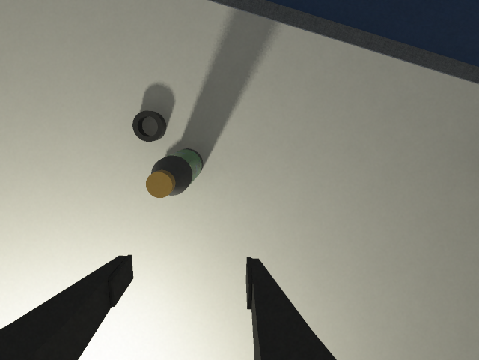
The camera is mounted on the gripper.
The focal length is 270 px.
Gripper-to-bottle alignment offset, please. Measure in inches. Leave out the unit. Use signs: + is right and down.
(-2.0, -0.4)
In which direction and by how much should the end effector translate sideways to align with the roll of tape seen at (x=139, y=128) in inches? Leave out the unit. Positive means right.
-5.2
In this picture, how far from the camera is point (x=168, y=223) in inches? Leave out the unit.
18.6
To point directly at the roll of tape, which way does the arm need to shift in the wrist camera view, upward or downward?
up
